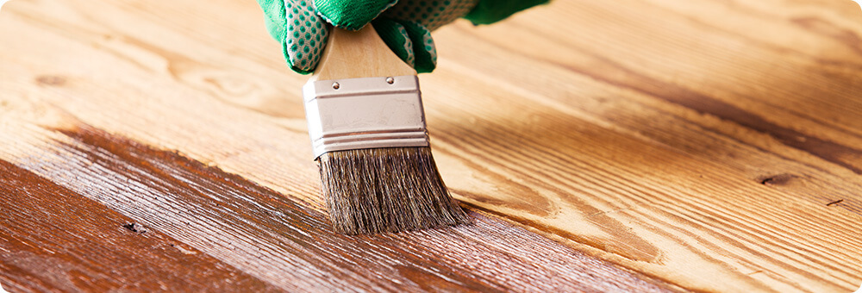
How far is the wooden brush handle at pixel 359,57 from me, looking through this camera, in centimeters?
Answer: Roughly 49.8 cm.
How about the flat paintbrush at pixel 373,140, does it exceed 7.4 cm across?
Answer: No.
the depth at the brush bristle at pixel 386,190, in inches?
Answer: Roughly 19.2 in.
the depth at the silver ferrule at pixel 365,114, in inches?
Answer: Roughly 19.2 in.
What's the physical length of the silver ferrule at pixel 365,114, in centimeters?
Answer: Roughly 5.0 cm.
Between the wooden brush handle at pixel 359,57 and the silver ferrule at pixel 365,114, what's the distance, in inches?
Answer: Roughly 1.0 in.
